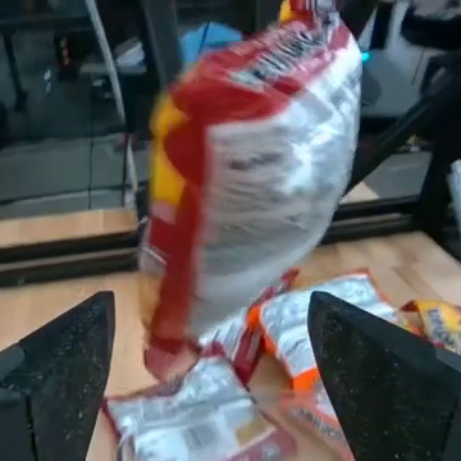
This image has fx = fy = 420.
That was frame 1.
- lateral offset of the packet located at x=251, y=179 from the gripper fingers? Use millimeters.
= right: 13
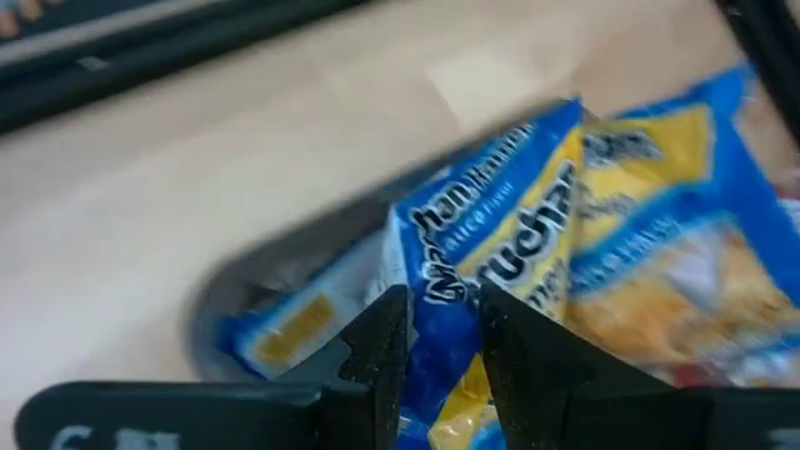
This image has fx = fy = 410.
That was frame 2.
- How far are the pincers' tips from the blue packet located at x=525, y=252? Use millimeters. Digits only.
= 35
